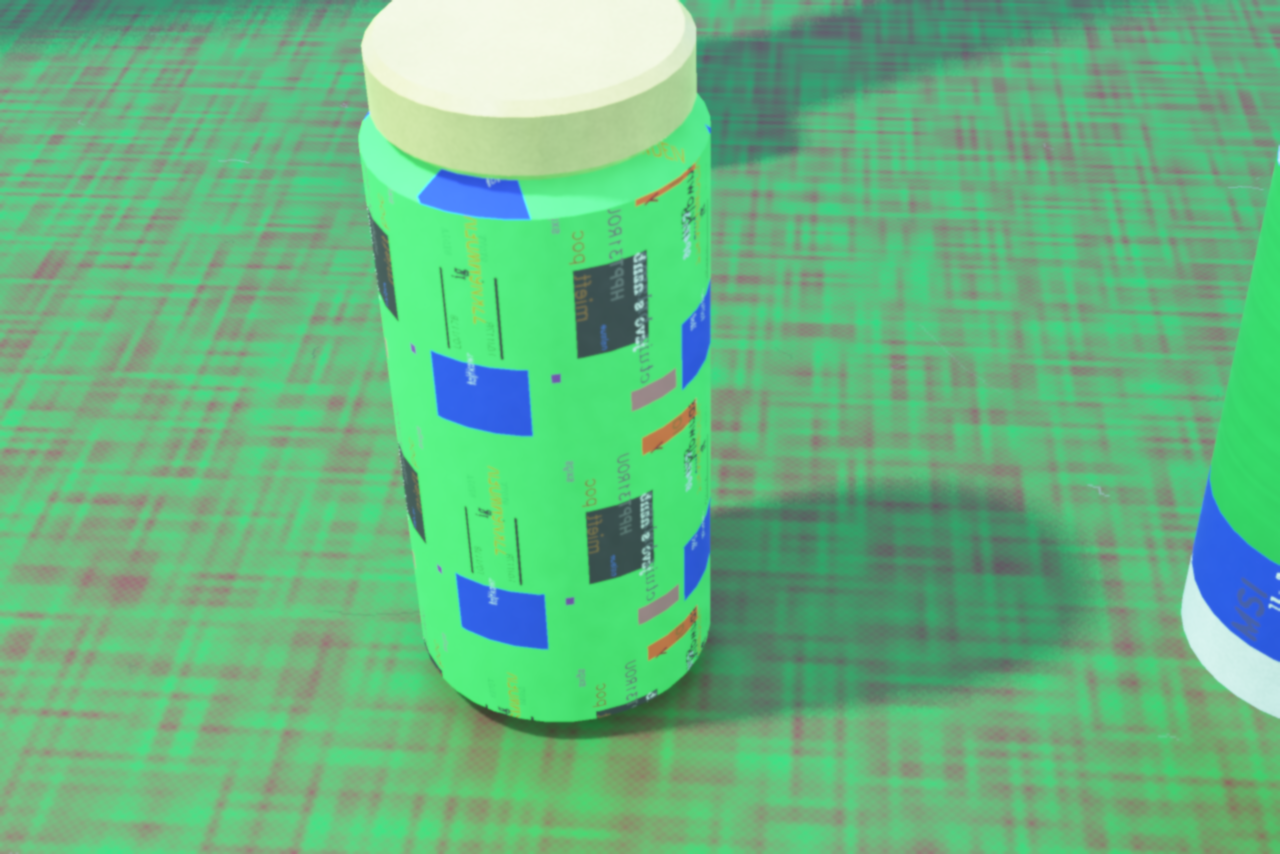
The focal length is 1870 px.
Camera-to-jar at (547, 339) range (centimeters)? 33.0
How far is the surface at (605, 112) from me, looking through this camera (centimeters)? 30.9
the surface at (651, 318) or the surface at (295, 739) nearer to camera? surface at (651, 318)
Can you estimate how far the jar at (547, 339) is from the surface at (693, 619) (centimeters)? 9.0
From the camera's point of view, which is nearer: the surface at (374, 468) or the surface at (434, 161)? surface at (434, 161)
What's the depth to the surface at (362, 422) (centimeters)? 48.2
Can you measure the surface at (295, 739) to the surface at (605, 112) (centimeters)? 16.1
